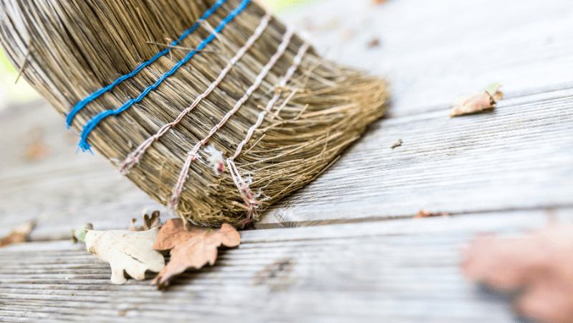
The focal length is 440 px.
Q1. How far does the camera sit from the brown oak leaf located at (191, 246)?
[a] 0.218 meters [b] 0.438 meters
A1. b

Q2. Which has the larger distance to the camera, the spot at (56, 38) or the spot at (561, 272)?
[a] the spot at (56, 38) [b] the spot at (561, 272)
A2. a

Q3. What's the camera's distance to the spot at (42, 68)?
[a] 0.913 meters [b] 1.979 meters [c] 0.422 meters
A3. c

